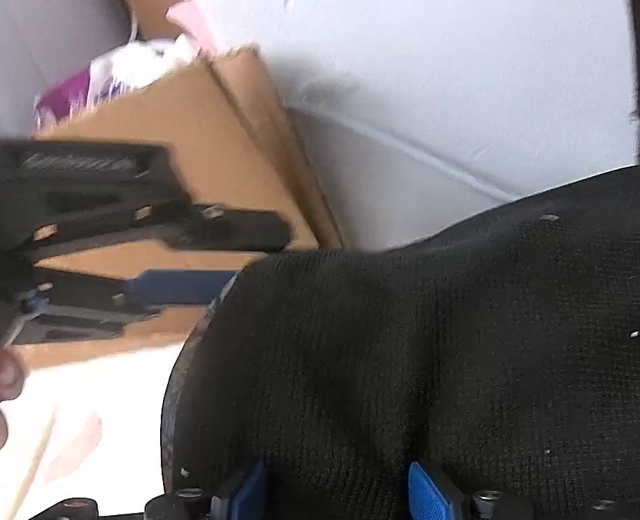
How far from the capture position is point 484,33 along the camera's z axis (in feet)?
0.85

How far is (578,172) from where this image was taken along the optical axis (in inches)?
11.52

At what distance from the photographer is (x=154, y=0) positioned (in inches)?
21.14

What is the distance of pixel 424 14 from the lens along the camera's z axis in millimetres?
261

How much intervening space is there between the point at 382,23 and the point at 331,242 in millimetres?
144

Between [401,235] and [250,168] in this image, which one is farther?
[401,235]

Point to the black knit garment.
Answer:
(528,378)

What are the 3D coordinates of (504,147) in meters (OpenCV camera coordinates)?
(0.108, -0.071, 0.295)

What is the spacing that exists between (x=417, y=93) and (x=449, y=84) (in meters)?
0.02

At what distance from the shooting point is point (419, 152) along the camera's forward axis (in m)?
0.31

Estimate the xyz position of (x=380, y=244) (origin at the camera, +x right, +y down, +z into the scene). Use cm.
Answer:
(4.0, -1.1, 35.2)

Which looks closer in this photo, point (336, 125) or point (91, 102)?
point (336, 125)

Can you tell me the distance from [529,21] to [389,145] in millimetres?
113

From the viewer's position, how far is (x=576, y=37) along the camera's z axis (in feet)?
0.81

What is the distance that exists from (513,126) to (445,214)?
0.07 m

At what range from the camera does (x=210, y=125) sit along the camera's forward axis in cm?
27.7

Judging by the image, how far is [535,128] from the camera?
11.18 inches

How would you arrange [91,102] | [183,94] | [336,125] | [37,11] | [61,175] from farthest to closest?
1. [37,11]
2. [91,102]
3. [336,125]
4. [183,94]
5. [61,175]
